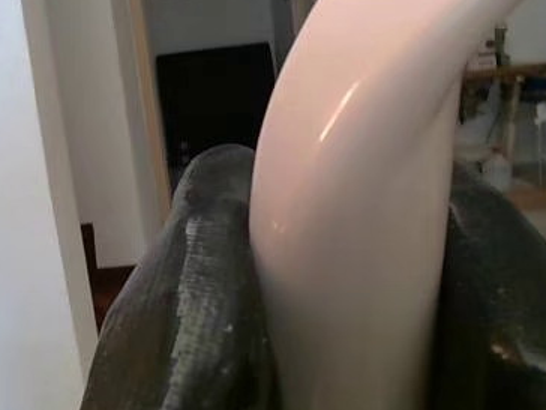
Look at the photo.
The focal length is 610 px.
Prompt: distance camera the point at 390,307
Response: 6.3 cm

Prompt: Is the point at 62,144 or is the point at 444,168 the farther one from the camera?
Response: the point at 62,144

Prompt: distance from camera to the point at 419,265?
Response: 6.3 cm

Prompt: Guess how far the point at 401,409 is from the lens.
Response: 7.1 cm

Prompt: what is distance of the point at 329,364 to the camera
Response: 6.5 cm

